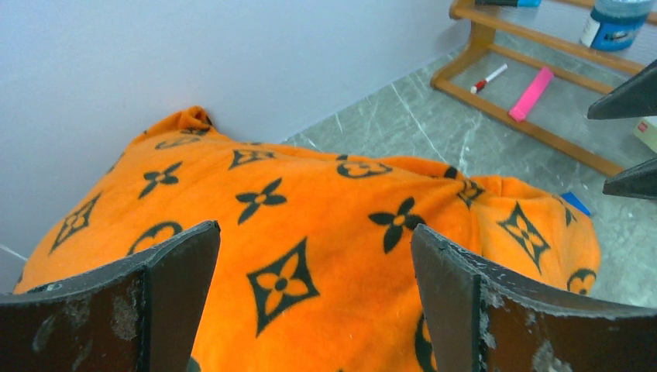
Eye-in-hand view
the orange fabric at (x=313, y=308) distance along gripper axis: 0.9 centimetres.
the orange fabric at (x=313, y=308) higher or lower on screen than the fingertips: Lower.
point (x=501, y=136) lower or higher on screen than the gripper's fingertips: Higher.
